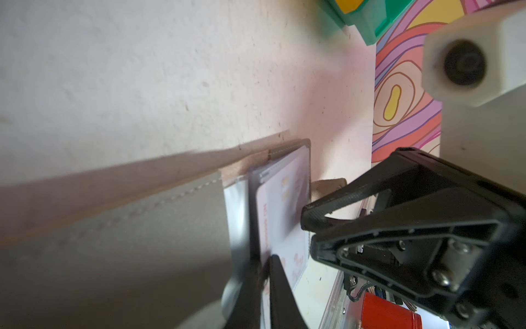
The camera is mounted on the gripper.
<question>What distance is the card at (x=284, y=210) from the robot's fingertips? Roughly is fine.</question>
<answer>3 centimetres</answer>
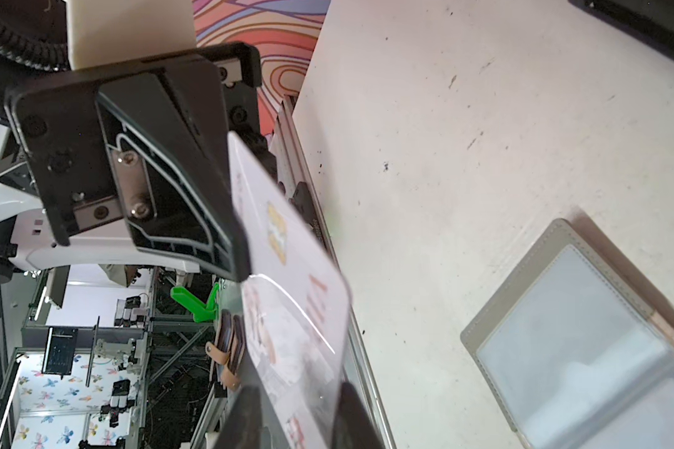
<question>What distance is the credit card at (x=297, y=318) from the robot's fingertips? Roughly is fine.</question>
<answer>2 centimetres</answer>
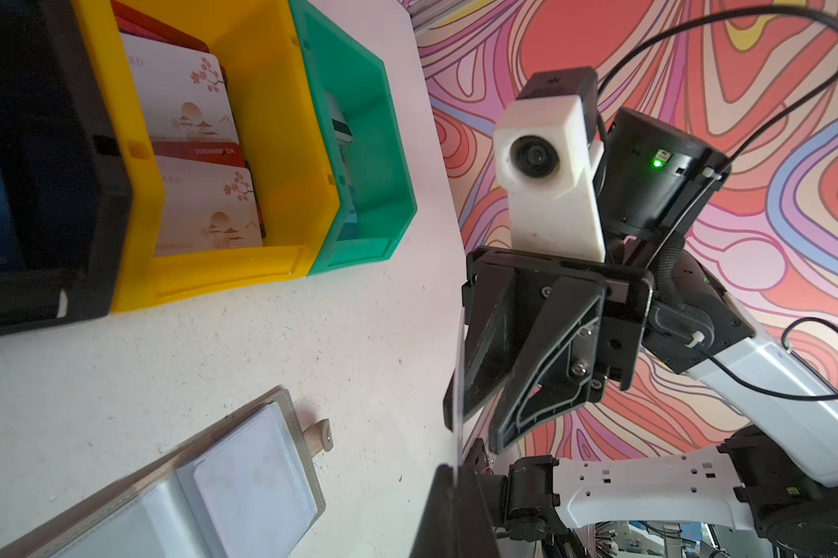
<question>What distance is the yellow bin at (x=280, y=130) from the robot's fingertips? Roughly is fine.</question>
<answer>25 centimetres</answer>
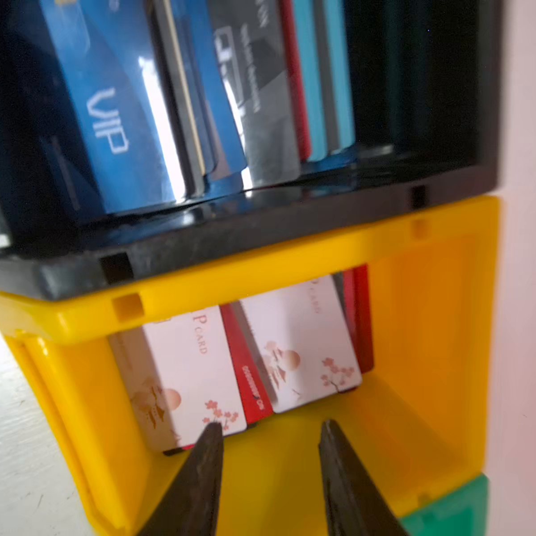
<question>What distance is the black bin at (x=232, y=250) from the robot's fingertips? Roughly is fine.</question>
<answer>6 centimetres</answer>
